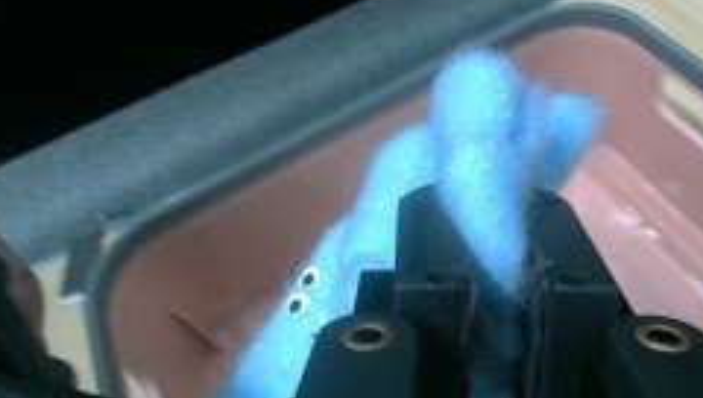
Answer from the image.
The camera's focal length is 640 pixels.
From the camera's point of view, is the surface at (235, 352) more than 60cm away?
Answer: no
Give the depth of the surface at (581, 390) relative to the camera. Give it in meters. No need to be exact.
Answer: Around 0.07m.
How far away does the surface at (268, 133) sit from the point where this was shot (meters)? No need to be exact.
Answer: Its depth is about 1.17m.
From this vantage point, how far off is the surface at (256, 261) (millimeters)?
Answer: Depth: 324mm.
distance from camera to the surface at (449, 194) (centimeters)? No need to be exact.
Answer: Around 10cm.
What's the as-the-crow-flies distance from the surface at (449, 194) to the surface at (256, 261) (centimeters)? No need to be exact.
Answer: The distance is about 24cm.
